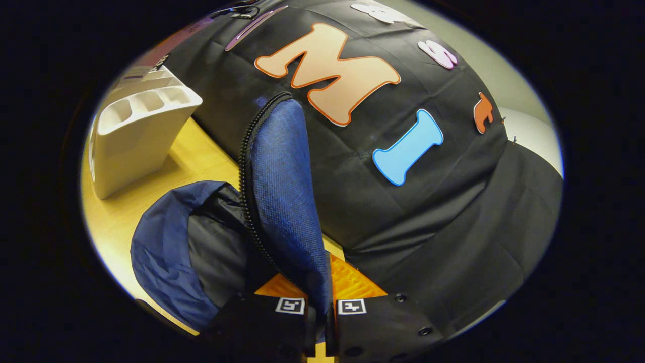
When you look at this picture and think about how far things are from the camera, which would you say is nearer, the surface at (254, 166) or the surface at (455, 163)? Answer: The surface at (254, 166)
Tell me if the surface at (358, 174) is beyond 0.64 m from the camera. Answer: No
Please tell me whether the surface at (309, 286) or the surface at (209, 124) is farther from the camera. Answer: The surface at (209, 124)
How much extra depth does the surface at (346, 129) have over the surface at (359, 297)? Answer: 0.374 m
